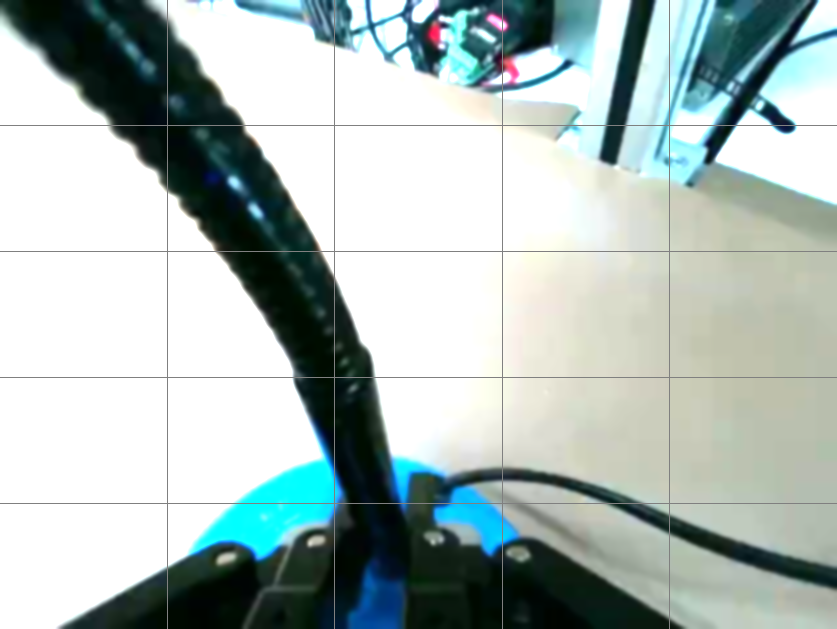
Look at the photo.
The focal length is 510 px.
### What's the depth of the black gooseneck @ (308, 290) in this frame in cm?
5.7 centimeters

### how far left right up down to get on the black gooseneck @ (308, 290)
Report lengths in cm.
0.4 centimeters left, 6.9 centimeters up

